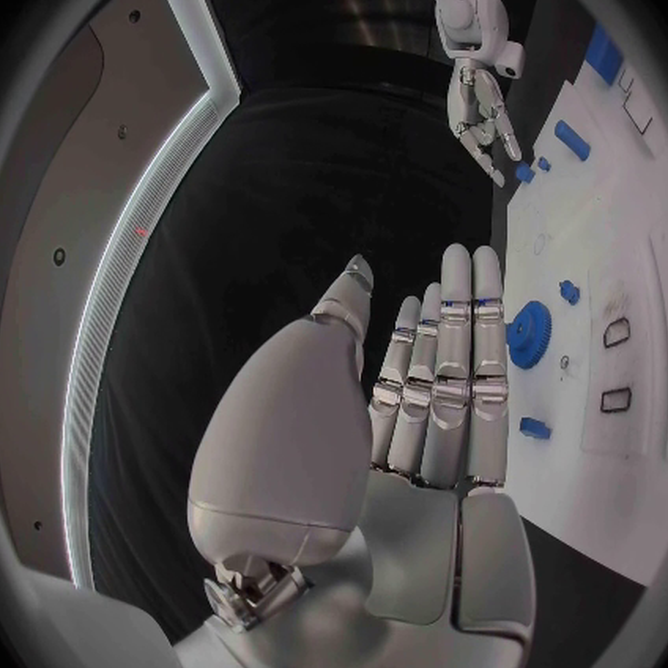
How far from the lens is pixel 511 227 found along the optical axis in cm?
23.5

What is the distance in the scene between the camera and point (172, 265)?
0.693 meters

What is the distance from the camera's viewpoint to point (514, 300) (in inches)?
8.04

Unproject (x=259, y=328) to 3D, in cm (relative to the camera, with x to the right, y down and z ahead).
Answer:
(-21.7, -1.4, 60.4)

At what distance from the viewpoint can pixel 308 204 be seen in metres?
0.673

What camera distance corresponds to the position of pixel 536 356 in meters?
0.138

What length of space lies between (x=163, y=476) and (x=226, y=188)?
0.878 m

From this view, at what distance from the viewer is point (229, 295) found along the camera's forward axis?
23.47 inches

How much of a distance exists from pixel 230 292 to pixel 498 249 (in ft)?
2.140

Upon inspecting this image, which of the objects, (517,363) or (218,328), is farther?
(218,328)

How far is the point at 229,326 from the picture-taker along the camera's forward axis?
594mm

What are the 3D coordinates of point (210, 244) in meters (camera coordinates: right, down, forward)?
(-0.431, -0.250, 0.662)

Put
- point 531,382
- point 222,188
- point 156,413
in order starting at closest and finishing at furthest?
point 531,382 → point 156,413 → point 222,188

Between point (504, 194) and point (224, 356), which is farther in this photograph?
point (224, 356)

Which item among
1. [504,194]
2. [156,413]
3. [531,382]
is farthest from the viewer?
[156,413]

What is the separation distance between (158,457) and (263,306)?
1.792ft

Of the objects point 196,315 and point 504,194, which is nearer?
point 504,194

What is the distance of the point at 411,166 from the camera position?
674 millimetres

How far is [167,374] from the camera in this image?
587mm

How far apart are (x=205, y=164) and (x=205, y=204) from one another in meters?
0.262

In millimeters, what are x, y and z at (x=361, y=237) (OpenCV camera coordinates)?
(82, -238, 632)

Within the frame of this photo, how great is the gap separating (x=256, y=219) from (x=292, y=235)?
14.8cm

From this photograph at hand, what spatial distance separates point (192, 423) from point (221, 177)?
77.5 cm
